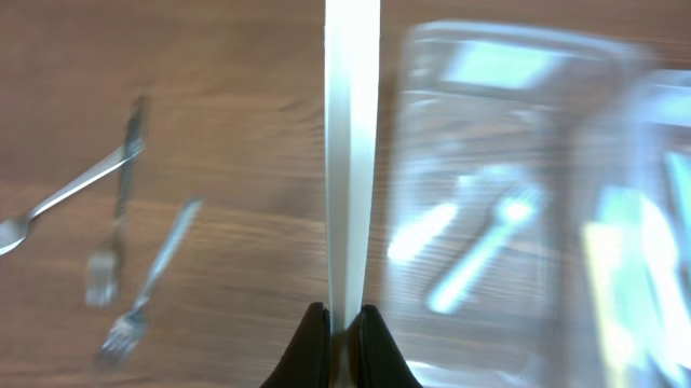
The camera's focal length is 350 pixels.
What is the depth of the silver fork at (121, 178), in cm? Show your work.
Actual span ~ 20.8 cm
Opposite edges: (96, 307), (138, 98)
Span in the image = sqrt((138 - 96)**2 + (307 - 98)**2) = 213 px
Distance = focal length * actual span / span in the image = 350 * 20.8 / 213 = 34.2 cm
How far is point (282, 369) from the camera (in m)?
0.061
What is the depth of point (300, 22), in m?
0.377
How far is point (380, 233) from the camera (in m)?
0.347
